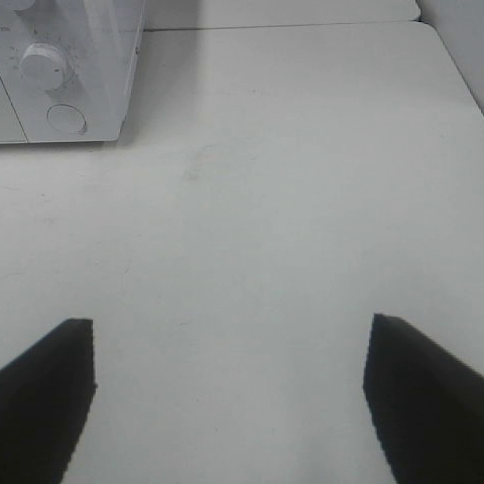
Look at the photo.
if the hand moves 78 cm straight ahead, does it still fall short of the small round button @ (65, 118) No
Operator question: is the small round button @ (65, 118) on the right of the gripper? No
